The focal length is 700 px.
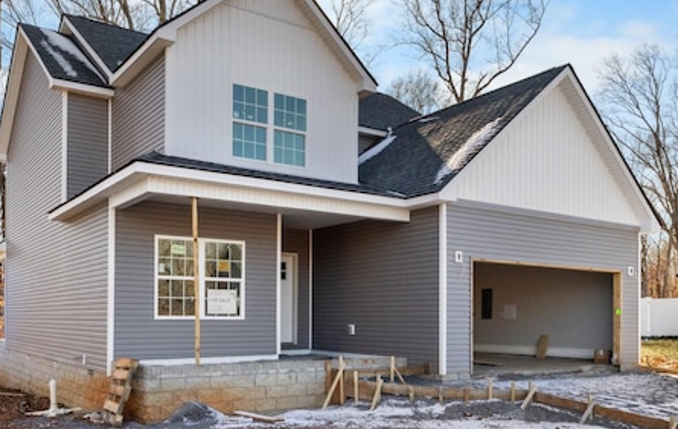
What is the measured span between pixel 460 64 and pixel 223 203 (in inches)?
799

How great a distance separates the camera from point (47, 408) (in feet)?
38.7

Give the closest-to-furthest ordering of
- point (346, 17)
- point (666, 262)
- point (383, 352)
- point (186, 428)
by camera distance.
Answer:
point (186, 428) < point (383, 352) < point (346, 17) < point (666, 262)

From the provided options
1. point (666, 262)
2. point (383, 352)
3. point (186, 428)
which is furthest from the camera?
point (666, 262)

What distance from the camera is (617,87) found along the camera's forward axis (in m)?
36.4

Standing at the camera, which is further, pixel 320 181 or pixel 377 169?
pixel 377 169

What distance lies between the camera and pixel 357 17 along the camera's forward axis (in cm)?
2748

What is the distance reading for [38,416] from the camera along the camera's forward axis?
34.9 ft

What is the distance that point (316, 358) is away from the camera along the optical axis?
39.6ft

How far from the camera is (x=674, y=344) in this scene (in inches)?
852

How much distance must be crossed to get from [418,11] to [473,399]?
74.2 feet

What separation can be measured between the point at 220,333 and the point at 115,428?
246 centimetres

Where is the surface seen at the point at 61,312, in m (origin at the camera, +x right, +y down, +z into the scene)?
(-4.94, 1.75, 12.35)

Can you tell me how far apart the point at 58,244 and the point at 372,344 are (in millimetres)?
6052

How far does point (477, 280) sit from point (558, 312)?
2652 millimetres

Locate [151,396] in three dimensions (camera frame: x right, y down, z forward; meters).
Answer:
(-2.51, 2.44, 9.32)

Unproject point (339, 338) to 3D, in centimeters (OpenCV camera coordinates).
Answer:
(0, 240, 1350)

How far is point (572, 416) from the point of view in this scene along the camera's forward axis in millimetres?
9375

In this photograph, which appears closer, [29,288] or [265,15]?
[265,15]

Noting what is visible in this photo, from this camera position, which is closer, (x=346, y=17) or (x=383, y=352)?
(x=383, y=352)

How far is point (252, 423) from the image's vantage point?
921 cm

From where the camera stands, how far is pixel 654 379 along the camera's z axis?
13072mm

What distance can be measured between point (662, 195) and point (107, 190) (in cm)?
3184
